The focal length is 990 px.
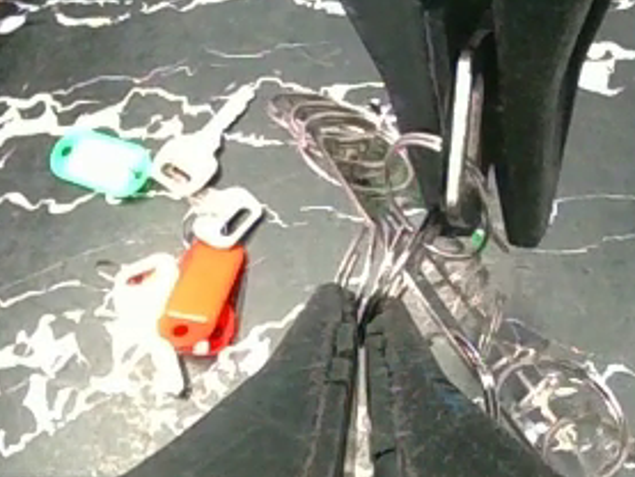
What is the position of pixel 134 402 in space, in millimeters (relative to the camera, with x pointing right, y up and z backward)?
(-64, -57, -355)

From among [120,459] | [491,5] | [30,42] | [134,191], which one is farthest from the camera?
[30,42]

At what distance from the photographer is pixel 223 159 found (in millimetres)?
388

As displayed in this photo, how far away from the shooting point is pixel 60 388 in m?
0.36

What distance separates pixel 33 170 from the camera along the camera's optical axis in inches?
16.08

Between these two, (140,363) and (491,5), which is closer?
(491,5)

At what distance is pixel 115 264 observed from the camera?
1.228 feet

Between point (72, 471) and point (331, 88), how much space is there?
0.17 metres

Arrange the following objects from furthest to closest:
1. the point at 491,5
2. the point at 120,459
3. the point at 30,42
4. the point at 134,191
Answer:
the point at 30,42, the point at 134,191, the point at 120,459, the point at 491,5

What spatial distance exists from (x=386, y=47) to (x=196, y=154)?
0.28 m

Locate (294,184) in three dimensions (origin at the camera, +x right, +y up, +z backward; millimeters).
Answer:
(-8, 21, -375)

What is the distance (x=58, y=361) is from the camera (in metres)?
0.37

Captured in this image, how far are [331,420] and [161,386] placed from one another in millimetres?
264

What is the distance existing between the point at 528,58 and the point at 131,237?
28.7 centimetres

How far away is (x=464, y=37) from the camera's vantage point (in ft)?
0.39

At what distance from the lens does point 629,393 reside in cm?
31.3

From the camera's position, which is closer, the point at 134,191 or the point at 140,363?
the point at 140,363

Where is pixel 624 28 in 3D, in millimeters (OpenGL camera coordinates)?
(117, 80, -367)

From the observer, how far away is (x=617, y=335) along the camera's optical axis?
1.053ft

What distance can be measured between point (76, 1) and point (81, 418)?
190mm

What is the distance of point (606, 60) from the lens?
1.192ft

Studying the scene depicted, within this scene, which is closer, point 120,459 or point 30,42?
point 120,459
